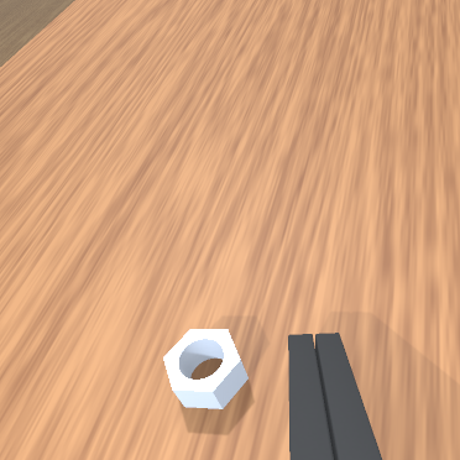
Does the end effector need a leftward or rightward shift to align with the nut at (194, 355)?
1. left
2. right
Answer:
1. left
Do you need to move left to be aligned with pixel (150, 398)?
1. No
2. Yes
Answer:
2. Yes
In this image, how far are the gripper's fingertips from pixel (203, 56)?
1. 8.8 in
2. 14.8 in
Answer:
1. 8.8 in
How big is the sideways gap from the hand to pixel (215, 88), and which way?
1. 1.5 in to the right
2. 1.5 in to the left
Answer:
2. 1.5 in to the left
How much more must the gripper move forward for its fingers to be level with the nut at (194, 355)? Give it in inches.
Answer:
0.5 in.
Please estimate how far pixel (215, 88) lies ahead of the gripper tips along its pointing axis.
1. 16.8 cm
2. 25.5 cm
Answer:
1. 16.8 cm
